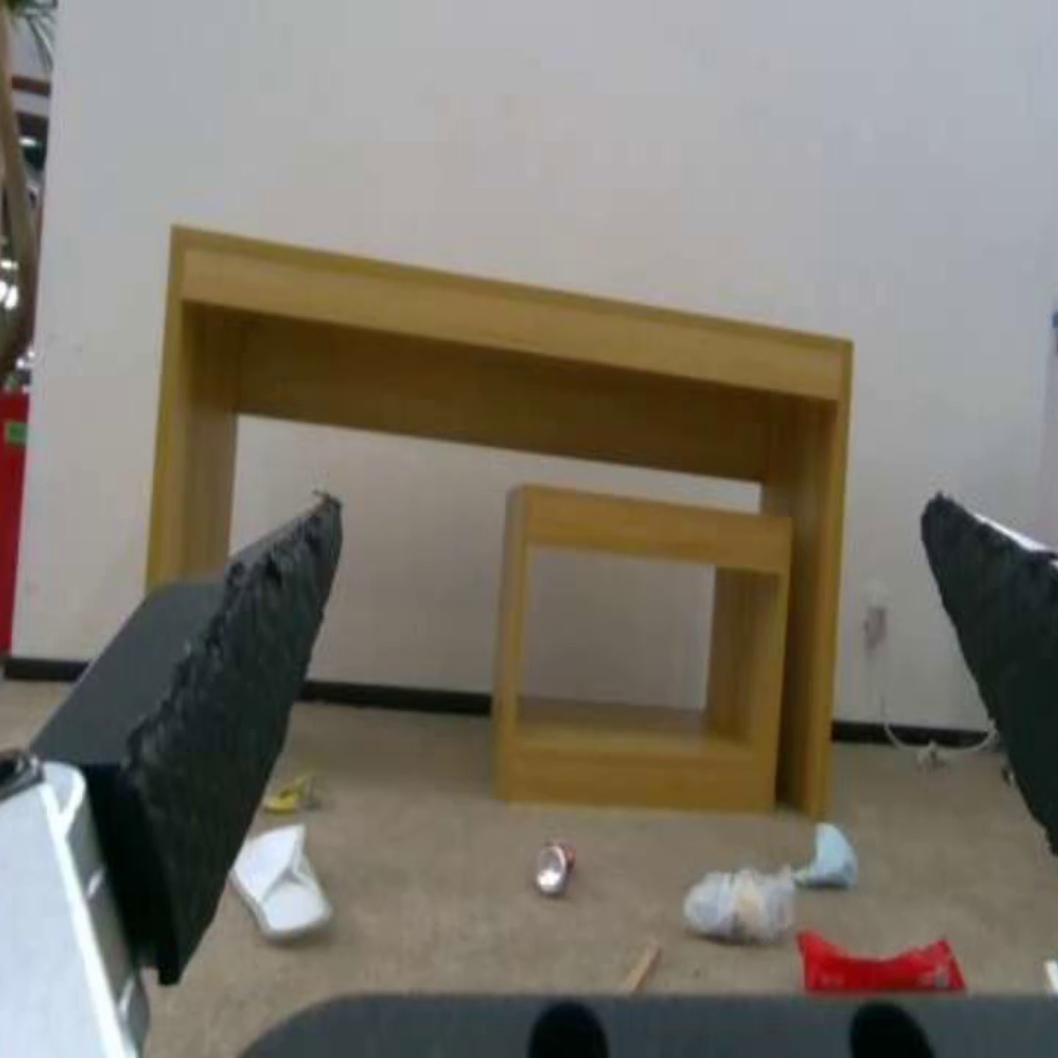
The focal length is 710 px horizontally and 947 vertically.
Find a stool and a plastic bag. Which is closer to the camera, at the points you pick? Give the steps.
Stool: pixel (559, 751), depth ≈ 140.2 cm
Plastic bag: pixel (745, 905), depth ≈ 97.8 cm
Compare the depths: 97.8 < 140.2
Closer to the camera: plastic bag
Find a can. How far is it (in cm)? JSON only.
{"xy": [554, 861], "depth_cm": 106.6}
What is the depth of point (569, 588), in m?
2.026
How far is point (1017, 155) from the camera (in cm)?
226.7
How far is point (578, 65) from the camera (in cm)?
202.8
